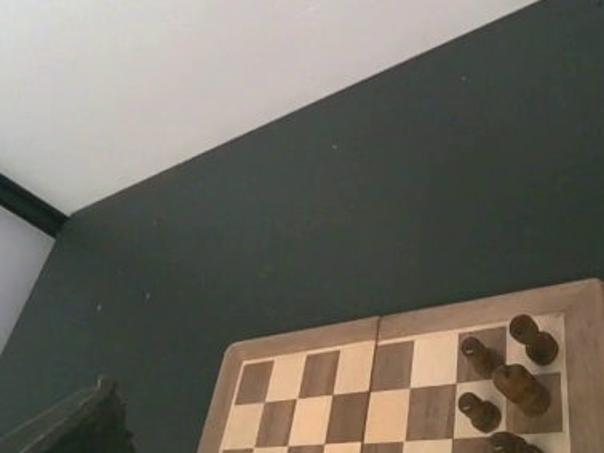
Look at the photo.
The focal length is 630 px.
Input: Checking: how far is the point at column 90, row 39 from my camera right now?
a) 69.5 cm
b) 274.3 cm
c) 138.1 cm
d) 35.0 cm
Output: a)
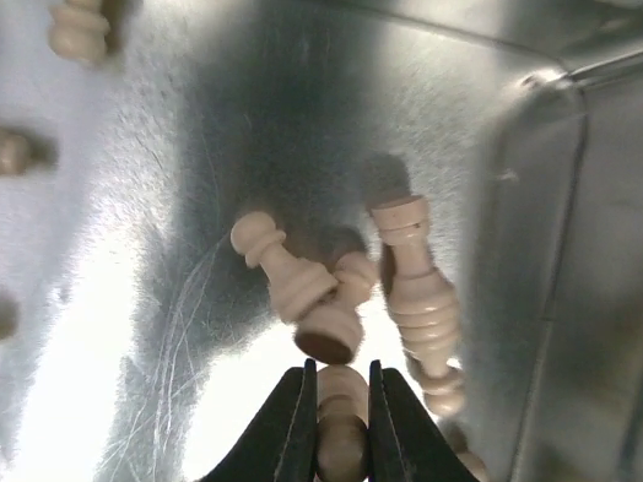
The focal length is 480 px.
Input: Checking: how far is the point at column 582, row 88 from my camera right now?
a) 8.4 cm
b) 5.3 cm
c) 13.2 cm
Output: c)
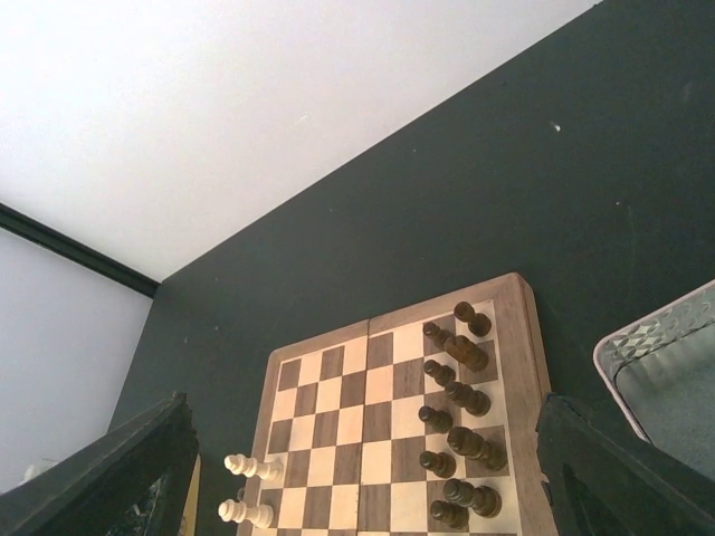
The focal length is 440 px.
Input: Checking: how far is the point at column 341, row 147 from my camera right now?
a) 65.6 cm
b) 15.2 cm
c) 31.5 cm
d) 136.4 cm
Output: a)
